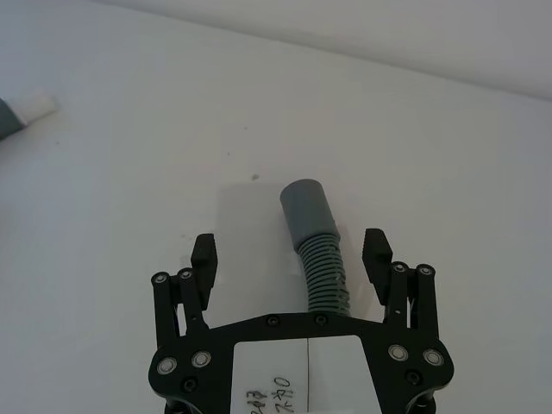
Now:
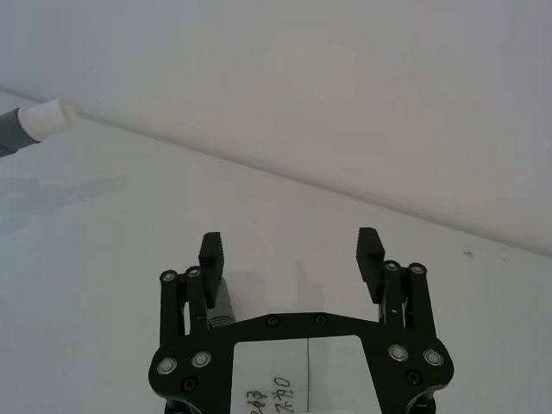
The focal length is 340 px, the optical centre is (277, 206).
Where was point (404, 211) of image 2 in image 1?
[506, 104]
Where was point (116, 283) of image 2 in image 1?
[156, 200]
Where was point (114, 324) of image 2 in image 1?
[161, 250]
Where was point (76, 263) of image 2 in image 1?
[103, 178]
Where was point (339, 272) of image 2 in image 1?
[434, 181]
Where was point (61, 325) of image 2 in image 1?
[97, 253]
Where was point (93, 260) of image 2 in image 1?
[124, 174]
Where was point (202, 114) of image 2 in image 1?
out of view
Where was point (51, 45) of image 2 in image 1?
out of view
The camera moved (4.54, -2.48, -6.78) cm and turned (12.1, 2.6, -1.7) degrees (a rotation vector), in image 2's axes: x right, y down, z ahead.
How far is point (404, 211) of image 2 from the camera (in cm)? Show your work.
Same point in image 1: (506, 104)
Lens distortion: small
Corrected for the turn = (506, 104) rotated by (-12.1, -2.6, 1.7) degrees = (478, 186)
Parallax in x = 478 - 404 = 74 px
Pixels from centre = 478 - 277 = 201 px
Depth = (focal length * move right - pixels from centre * move ahead) / parallax = (340 * 4.54 - 201 * (-6.78)) / 74 = (1543.6 - (-1362.78)) / 74 = 2906.38 / 74 = 39.3 cm
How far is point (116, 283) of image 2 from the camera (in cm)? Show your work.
Same point in image 1: (156, 200)
Lens distortion: small
Corrected for the turn = (156, 200) rotated by (-12.1, -2.6, 1.7) degrees = (135, 269)
Parallax in x = 135 - 116 = 19 px
Pixels from centre = 135 - 277 = -142 px
Depth = (focal length * move right - pixels from centre * move ahead) / parallax = (340 * 4.54 - (-142) * (-6.78)) / 19 = (1543.6 - 962.76) / 19 = 580.84 / 19 = 30.6 cm
